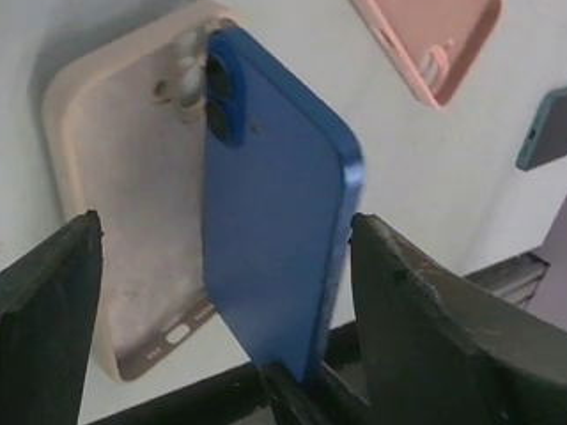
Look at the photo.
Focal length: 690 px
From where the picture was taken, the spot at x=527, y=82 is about 0.520 m away.
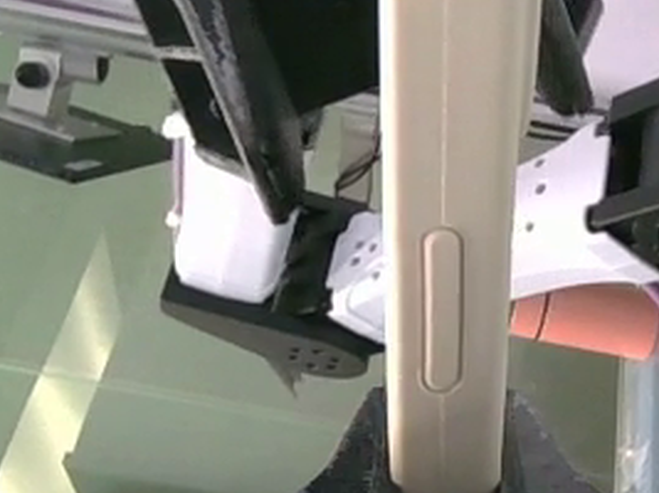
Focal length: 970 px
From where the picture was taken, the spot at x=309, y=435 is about 1.829 m away.
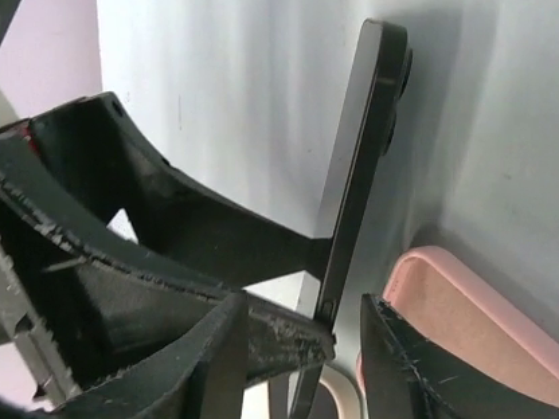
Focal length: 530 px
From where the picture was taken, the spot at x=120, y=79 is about 0.547 m away.
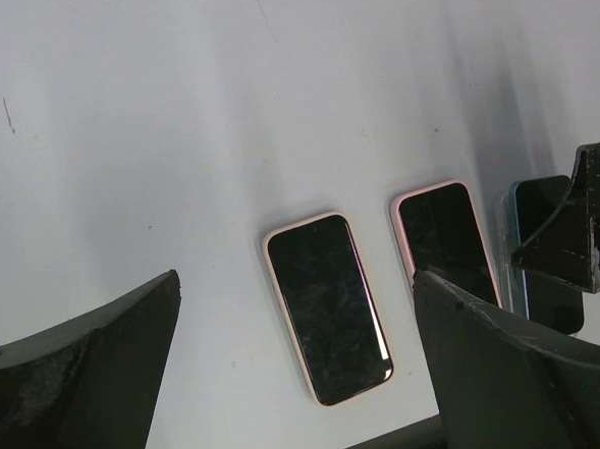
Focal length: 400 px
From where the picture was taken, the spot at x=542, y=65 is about 0.381 m away.
